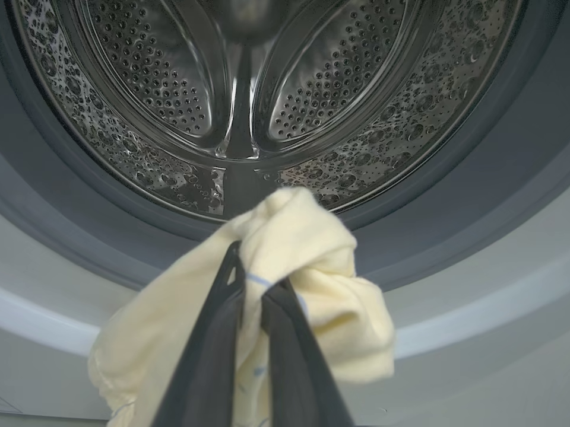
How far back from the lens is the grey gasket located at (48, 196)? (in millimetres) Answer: Approximately 148 millimetres
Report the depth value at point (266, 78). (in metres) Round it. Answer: Approximately 0.44 metres
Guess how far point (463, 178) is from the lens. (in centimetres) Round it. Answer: Approximately 21 centimetres
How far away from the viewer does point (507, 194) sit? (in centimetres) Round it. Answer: Approximately 18 centimetres
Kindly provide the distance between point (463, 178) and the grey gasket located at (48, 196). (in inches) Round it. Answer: Approximately 10 inches
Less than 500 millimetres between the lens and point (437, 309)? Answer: Yep
